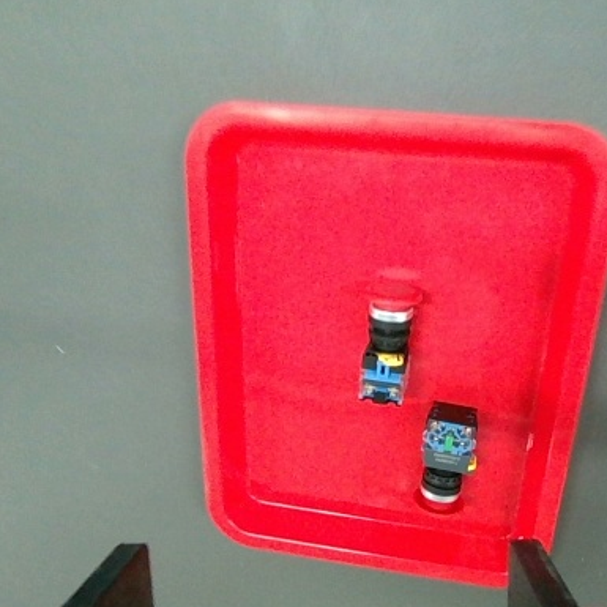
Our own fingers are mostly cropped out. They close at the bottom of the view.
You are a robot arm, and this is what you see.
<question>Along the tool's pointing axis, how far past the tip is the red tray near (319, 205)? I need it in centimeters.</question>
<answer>25.6 cm</answer>
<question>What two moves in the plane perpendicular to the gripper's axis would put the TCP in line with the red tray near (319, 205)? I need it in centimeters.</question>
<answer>2.4 cm left, 13.7 cm up</answer>
